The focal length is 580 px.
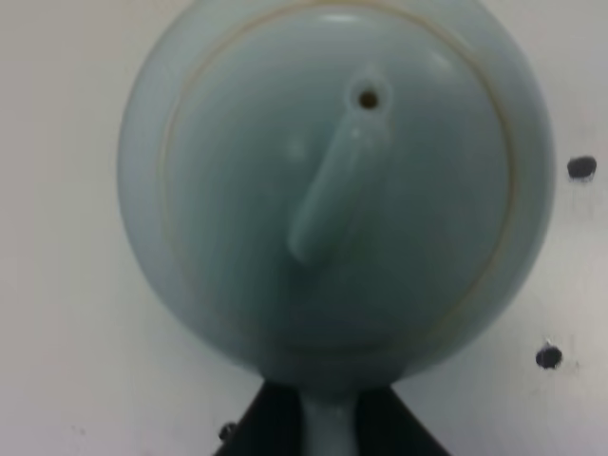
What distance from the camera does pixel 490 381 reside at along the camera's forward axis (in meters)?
0.263

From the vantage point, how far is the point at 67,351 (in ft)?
1.075

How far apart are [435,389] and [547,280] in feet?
0.232

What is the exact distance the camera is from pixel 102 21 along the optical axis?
324 millimetres

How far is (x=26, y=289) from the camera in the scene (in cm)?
33.6

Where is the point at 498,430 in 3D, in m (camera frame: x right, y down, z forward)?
(0.087, 0.092, 0.261)

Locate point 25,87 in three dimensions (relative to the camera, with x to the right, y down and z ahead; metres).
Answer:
(-0.162, -0.080, 0.339)

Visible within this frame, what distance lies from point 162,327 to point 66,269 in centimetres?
6.8

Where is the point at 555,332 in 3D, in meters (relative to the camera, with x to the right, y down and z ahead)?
(0.110, 0.047, 0.255)

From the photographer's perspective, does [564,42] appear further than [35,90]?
No

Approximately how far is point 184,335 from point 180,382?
0.025 meters

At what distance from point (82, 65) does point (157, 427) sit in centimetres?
20.4

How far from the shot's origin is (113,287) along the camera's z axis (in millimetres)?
320

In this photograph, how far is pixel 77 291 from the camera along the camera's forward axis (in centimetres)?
32.6

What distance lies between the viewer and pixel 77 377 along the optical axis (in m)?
0.326

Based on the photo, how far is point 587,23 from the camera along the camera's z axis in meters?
0.253

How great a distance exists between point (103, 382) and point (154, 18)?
0.200 meters

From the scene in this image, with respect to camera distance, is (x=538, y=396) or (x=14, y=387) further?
(x=14, y=387)

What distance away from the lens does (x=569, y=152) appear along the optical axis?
0.833 ft

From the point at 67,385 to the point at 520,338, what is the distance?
0.242 metres
